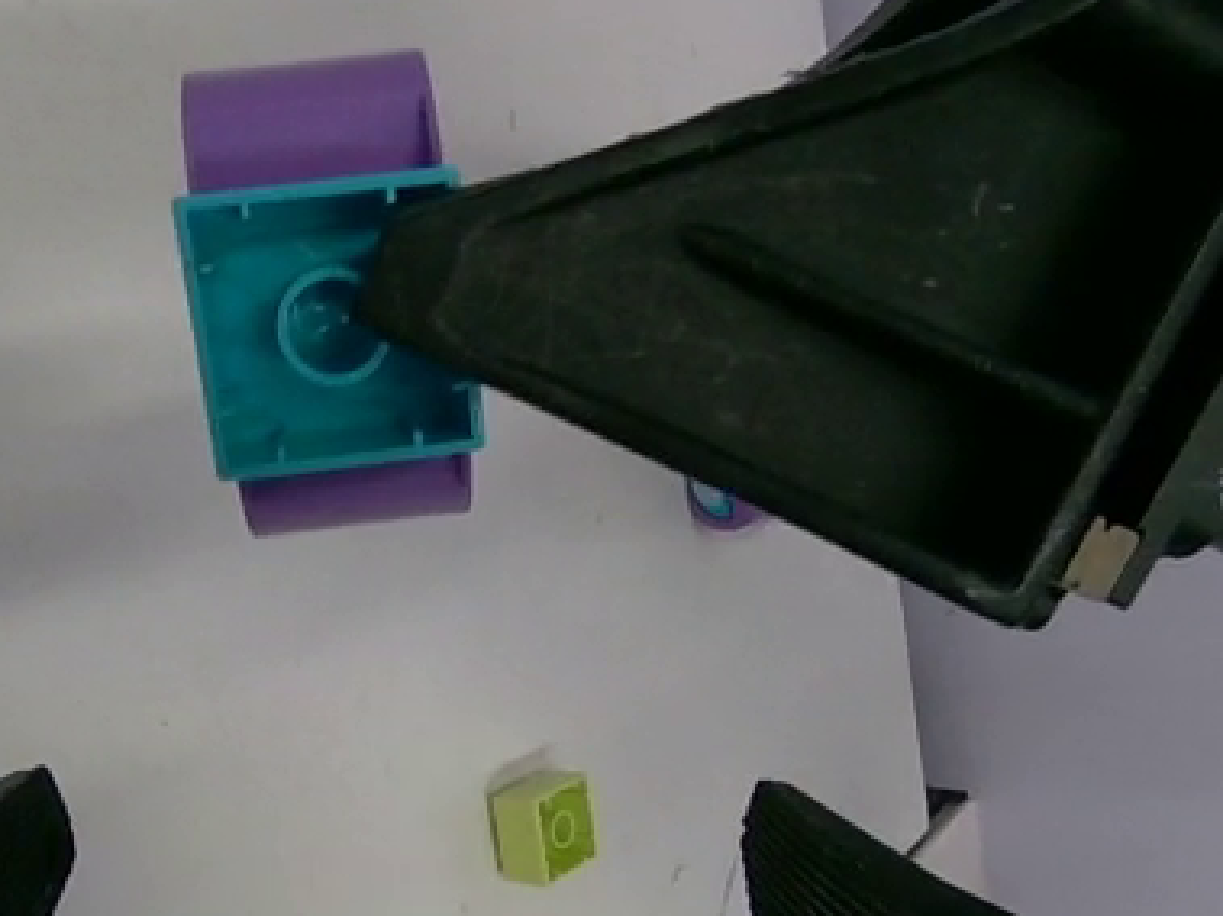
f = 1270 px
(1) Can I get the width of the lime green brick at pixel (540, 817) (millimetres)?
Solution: 37 mm
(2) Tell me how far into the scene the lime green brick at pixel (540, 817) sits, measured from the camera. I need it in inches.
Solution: 17.1 in
